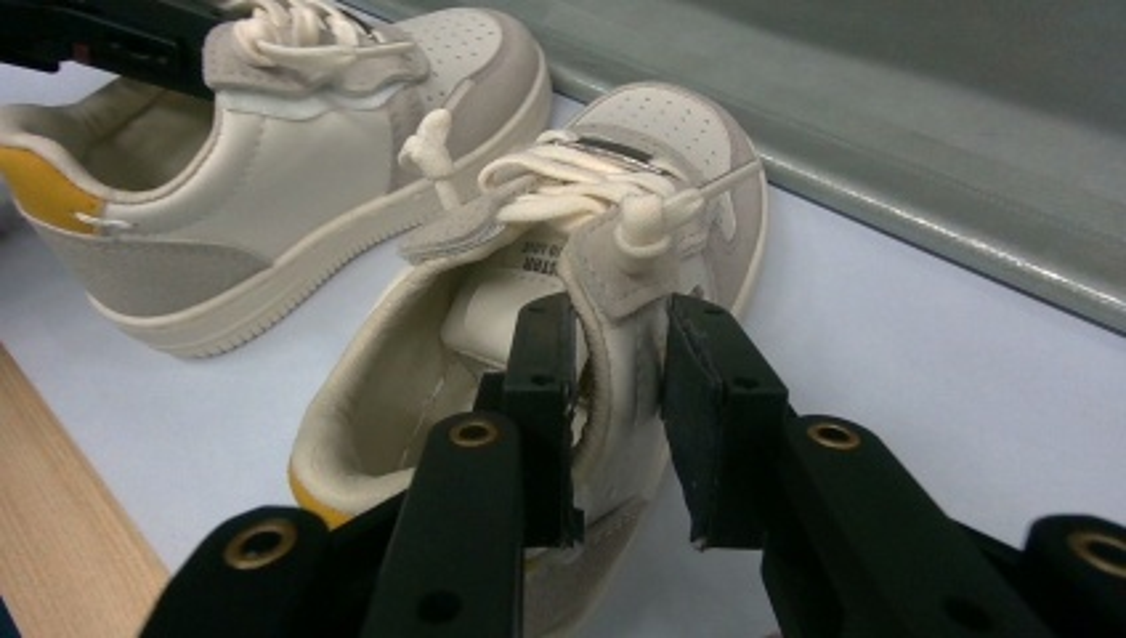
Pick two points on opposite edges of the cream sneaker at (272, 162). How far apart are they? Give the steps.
Real size ≈ 15.6 cm
Endpoints: (55, 253), (538, 52)
Size in the image = √((538 - 55)² + (253 - 52)²) = 523 px
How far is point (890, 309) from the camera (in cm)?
16.2
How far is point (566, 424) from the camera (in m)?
0.075
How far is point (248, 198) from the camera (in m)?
0.159
